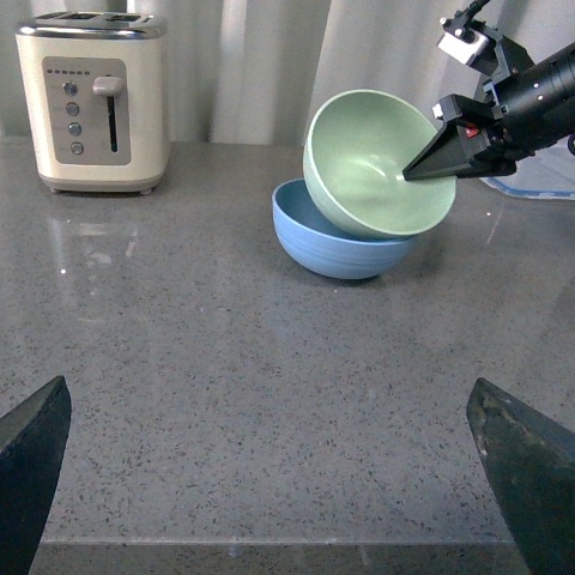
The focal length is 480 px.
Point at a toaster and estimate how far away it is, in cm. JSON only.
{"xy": [91, 65], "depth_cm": 47.5}
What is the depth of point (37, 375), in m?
0.312
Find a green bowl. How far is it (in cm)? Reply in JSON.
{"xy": [365, 134], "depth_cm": 44.7}
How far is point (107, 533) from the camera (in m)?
0.224
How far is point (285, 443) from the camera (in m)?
0.273
